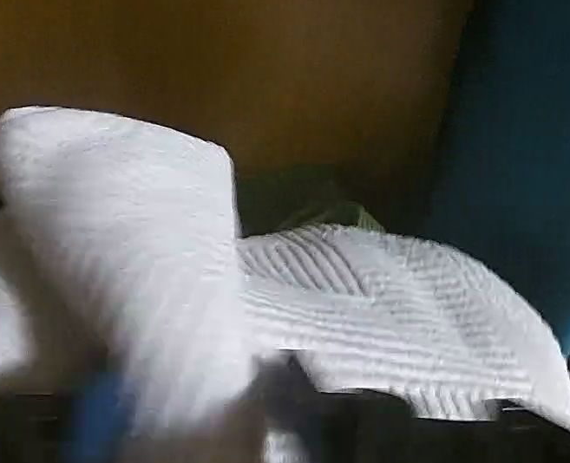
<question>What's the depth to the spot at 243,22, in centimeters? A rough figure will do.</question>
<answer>It's about 30 cm away.</answer>
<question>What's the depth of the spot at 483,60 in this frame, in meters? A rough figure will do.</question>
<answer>That's 0.25 m.</answer>
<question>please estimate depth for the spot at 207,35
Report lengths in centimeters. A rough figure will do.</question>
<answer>Roughly 31 cm.</answer>
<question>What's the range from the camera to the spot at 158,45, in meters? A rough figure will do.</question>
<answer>0.31 m.</answer>
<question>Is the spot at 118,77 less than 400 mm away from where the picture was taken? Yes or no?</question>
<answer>yes</answer>
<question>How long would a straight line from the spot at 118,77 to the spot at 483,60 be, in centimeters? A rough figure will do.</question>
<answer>I get 19 cm.</answer>
